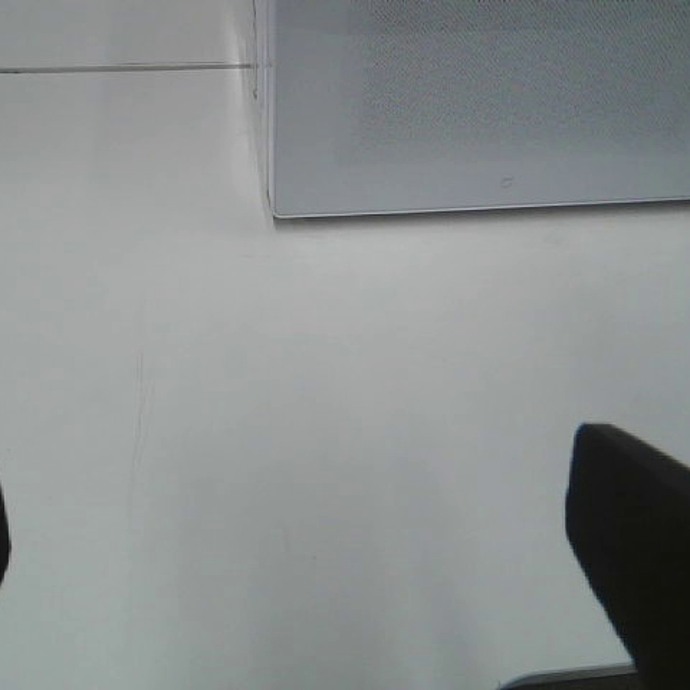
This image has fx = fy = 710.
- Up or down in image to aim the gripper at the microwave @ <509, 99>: Up
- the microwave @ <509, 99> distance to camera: 48 centimetres
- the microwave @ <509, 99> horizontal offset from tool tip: 15 centimetres right
